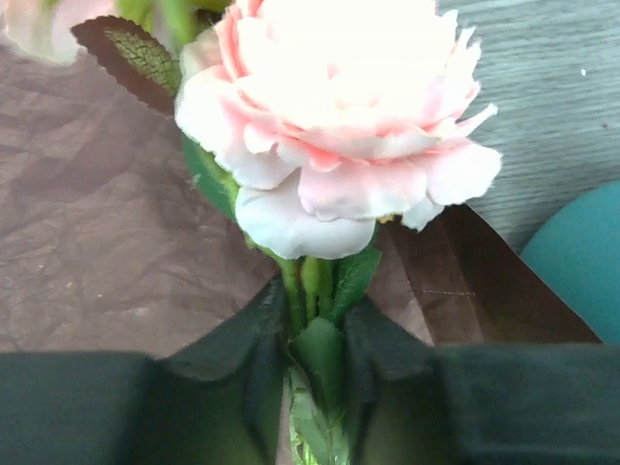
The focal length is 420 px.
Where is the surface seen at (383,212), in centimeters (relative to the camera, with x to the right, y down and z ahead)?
(1.5, -0.4, 8.5)

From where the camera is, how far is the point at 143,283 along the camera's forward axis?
0.473 feet

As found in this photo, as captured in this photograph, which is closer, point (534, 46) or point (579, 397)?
point (579, 397)

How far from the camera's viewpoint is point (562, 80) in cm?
13.4

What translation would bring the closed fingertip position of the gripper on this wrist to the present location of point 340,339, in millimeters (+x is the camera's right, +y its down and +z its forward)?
(7, 8, -46)

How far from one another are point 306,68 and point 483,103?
7.8cm

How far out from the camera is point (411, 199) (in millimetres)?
84

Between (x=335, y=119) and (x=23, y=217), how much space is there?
0.111 meters

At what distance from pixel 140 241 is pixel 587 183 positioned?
15.6 centimetres

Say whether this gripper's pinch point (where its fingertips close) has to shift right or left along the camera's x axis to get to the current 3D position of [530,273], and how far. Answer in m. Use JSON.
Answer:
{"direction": "right", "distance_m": 0.059}

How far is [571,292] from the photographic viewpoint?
0.377ft

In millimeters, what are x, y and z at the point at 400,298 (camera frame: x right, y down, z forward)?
(33, 24, 150)

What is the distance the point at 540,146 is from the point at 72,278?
16.5cm

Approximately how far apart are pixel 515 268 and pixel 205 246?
0.097m

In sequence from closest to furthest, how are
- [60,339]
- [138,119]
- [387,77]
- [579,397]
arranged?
[579,397], [387,77], [138,119], [60,339]

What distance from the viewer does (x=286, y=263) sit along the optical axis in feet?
0.342

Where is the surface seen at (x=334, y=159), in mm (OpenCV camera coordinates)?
(5, -15, 86)

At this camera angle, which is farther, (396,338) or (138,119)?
(138,119)

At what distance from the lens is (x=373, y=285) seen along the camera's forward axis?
14.8 centimetres

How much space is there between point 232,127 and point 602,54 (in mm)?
125

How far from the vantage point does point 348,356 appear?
8.1 cm

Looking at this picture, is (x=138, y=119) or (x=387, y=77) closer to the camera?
(x=387, y=77)

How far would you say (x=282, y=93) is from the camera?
8.4cm

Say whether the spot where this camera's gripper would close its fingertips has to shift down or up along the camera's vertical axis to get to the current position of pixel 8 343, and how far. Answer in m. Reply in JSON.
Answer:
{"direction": "down", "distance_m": 0.020}

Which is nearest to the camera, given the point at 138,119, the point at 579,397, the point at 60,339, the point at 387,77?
the point at 579,397

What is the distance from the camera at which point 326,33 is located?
0.083 metres

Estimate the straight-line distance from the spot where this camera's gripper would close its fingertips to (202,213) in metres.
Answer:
0.045
